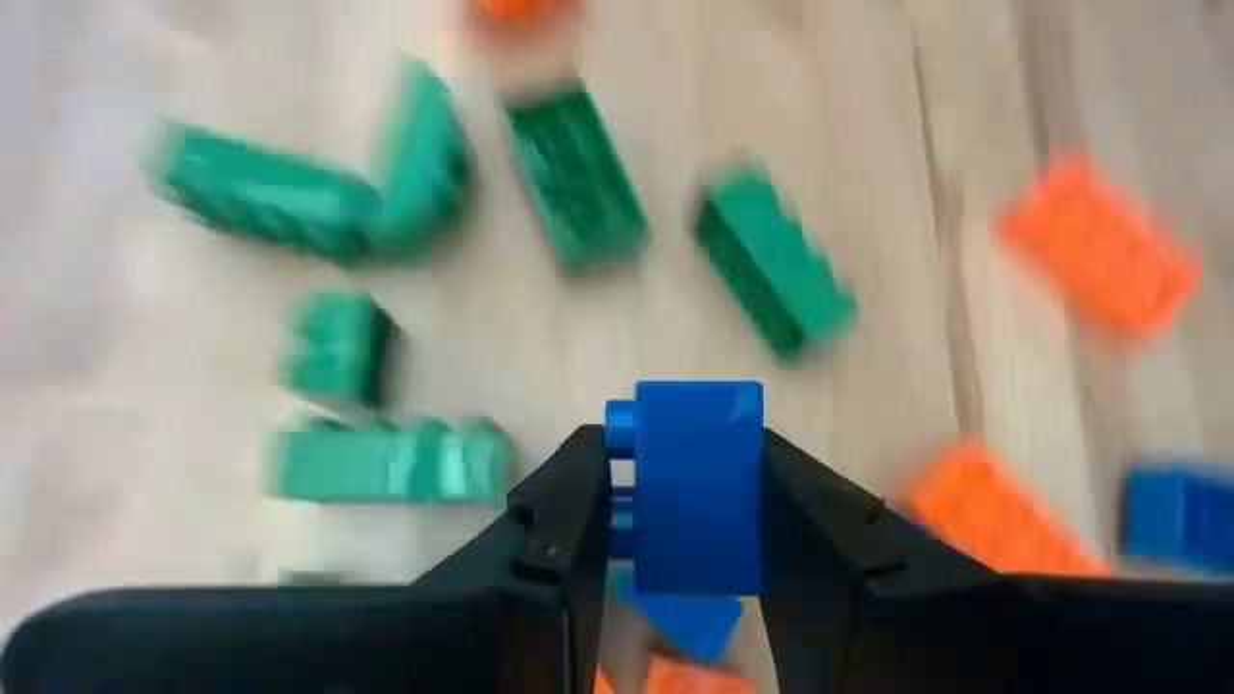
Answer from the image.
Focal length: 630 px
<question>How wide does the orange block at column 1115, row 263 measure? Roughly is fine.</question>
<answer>4 cm</answer>
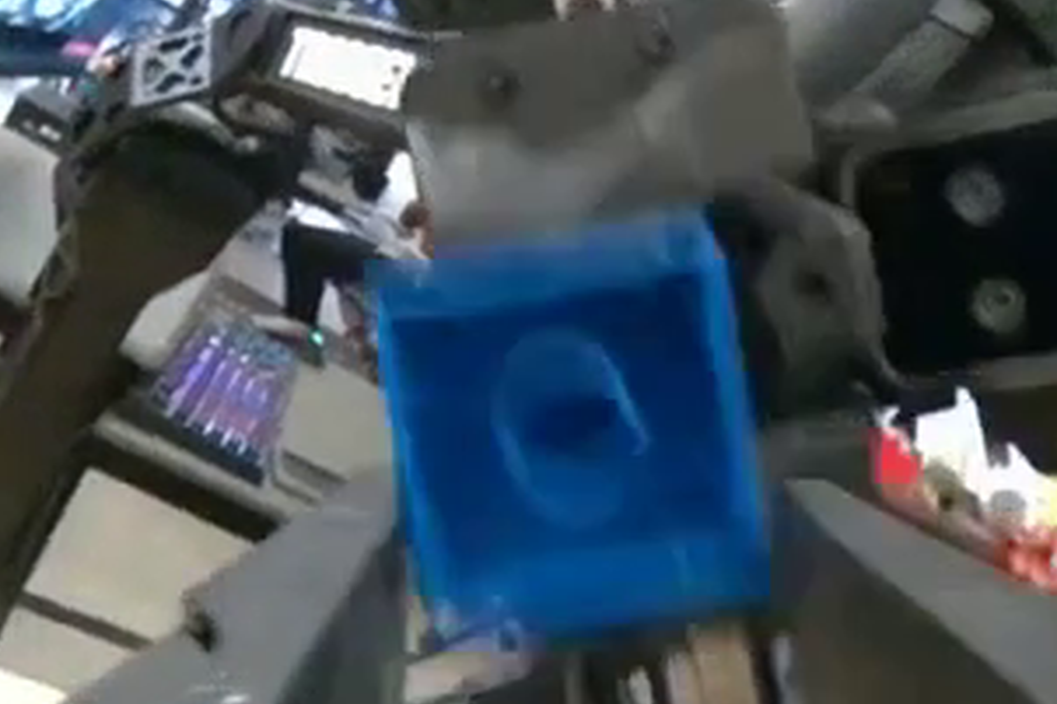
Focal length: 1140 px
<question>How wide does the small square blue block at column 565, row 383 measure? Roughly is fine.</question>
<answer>3 cm</answer>
